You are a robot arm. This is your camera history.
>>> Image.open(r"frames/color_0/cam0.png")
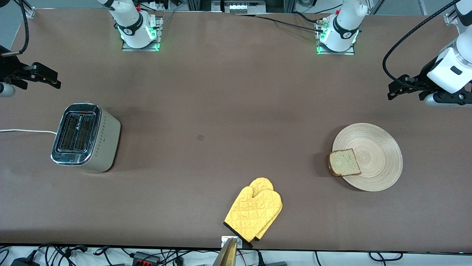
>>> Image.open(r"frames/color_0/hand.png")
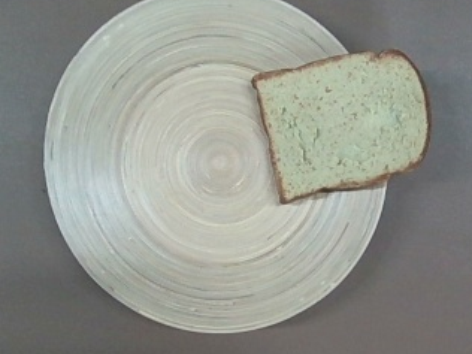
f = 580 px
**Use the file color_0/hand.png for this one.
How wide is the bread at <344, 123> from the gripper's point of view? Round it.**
5 inches

